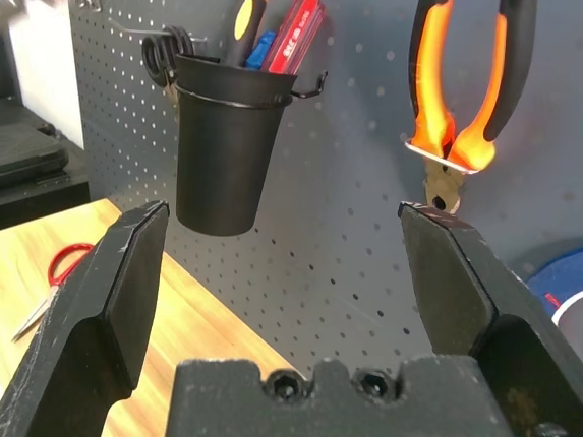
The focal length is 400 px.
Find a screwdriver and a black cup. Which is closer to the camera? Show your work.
Screwdriver: pixel (249, 7), depth ≈ 28.6 cm
Black cup: pixel (231, 109), depth ≈ 24.6 cm
Comparison: 24.6 < 28.6
Closer to the camera: black cup
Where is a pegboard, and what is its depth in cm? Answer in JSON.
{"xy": [316, 278], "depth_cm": 36.0}
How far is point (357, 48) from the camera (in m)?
0.275
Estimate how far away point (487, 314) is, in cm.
7.7
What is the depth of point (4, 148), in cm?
88.6
